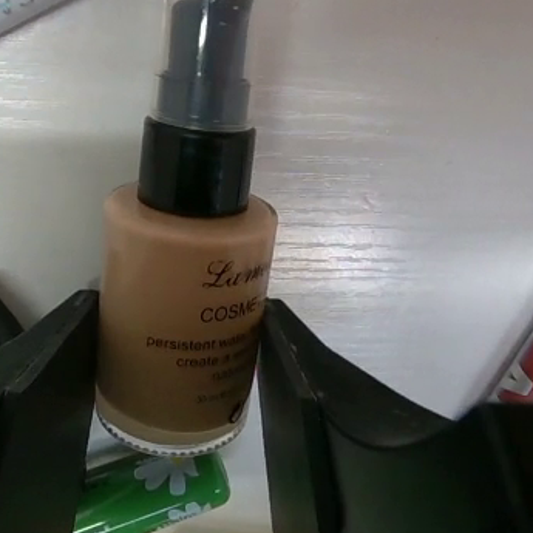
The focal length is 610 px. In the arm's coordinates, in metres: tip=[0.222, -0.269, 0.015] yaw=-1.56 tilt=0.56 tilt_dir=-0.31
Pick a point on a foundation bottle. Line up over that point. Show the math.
Foundation bottle: pixel (189, 238)
Where the gripper would land: (176, 308)
Error right in the picture ~ -0.002 m
Error up in the picture ~ 0.028 m
Picture right, in the arm's axes = (cos(yaw), sin(yaw)) = (cos(-1.56), sin(-1.56)) = (0.011, -1.000)
Picture up, in the arm's axes = (-sin(yaw), cos(yaw)) = (1.000, 0.011)
Move = error right * picture right + error up * picture up = -0.002 * (0.011, -1.000) + 0.028 * (1.000, 0.011) = (0.028, 0.002) m
Target = tip + move = (0.222, -0.269) + (0.028, 0.002) = (0.250, -0.267) m
Distance to move = sqrt(0.028**2 + 0.002**2) = 0.028 m
Lined up to begin with (within 0.02 m)? 0.028 >= 0.02, so no
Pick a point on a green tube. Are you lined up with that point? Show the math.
Green tube: pixel (136, 496)
Where the gripper would land: (176, 308)
Error right in the picture ~ -0.013 m
Error up in the picture ~ -0.050 m
Picture right, in the arm's axes = (cos(yaw), sin(yaw)) = (cos(-1.56), sin(-1.56)) = (0.011, -1.000)
Picture up, in the arm's axes = (-sin(yaw), cos(yaw)) = (1.000, 0.011)
Move = error right * picture right + error up * picture up = -0.013 * (0.011, -1.000) + (-0.050) * (1.000, 0.011) = (-0.050, 0.012) m
Target = tip + move = (0.222, -0.269) + (-0.050, 0.012) = (0.172, -0.257) m
Distance to move = sqrt((-0.050)**2 + 0.012**2) = 0.051 m
Lined up (within 0.02 m)? 0.051 >= 0.02, so no
